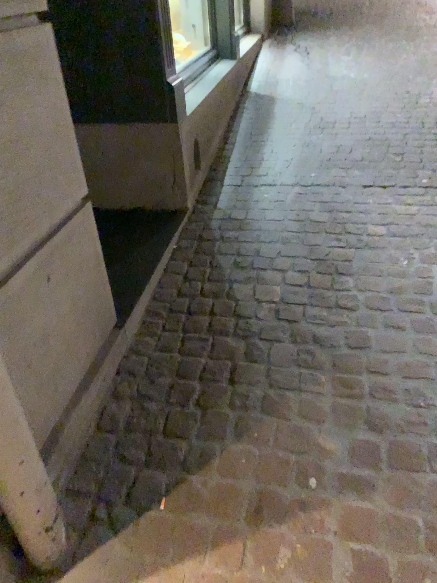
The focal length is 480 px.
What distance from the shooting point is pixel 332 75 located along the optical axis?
461 cm

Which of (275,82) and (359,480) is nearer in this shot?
(359,480)

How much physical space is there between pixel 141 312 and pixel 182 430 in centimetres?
58

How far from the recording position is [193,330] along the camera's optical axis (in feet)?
6.01

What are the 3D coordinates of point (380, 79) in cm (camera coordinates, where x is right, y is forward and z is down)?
(148, 440, -187)

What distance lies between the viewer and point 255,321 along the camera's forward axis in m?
1.85

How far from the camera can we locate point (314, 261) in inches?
84.7

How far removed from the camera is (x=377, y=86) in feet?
13.9

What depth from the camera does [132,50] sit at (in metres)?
2.21

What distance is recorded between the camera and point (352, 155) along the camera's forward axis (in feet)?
10.1

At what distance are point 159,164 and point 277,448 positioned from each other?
1.59 metres

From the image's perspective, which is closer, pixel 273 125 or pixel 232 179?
pixel 232 179

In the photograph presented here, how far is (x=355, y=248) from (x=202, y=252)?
0.71 metres

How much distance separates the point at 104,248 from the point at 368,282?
1.20 meters

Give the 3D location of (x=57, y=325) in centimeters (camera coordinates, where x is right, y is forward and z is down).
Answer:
(-44, 131, 11)

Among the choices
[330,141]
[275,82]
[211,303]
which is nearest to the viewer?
[211,303]

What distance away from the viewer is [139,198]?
257cm

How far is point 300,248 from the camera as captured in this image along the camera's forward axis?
7.40 ft

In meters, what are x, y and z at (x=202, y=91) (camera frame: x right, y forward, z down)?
(-0.10, 3.27, -1.31)

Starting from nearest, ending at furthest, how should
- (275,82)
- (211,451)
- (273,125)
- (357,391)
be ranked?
(211,451) < (357,391) < (273,125) < (275,82)

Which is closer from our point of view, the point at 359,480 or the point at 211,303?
the point at 359,480

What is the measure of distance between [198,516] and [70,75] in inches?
80.5

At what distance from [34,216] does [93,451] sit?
71 centimetres
